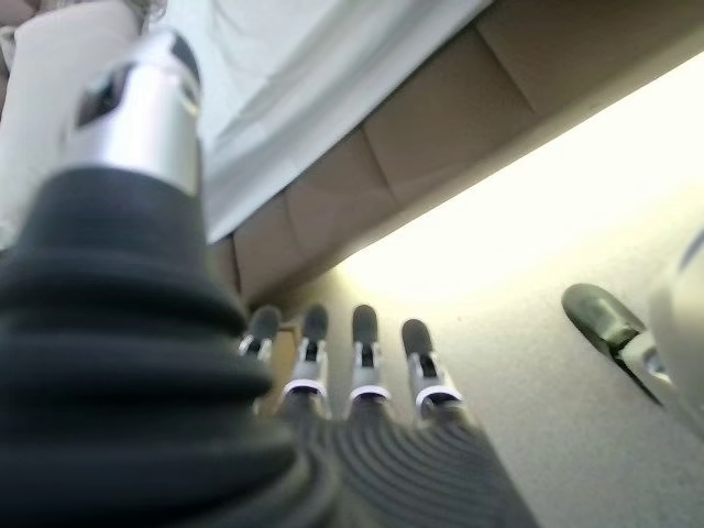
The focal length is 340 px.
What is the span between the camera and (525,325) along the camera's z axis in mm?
586

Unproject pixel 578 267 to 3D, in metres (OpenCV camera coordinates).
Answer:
(0.400, 0.035, 0.559)

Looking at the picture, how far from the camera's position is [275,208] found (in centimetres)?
69.1

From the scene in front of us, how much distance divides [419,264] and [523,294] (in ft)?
0.60

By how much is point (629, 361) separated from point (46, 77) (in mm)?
1172

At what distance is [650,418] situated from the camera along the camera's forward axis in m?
0.50

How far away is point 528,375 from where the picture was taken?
0.57m

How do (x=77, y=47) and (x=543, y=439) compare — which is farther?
(x=77, y=47)

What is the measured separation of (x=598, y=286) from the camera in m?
0.55

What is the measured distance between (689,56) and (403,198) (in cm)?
37.5

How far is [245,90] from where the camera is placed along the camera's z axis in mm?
535

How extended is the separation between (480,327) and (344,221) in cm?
30.6

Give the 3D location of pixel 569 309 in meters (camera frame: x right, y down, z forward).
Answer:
(0.385, 0.101, 0.558)

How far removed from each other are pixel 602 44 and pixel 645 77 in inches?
3.06

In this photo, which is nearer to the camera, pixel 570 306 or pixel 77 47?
pixel 570 306

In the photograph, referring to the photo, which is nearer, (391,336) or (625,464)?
(625,464)

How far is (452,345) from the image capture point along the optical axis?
0.64m

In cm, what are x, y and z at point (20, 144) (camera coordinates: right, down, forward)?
(-60.2, -20.0, 69.6)

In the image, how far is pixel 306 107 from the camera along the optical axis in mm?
564

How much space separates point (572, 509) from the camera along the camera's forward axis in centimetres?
52.2

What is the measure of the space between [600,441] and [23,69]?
4.320 feet
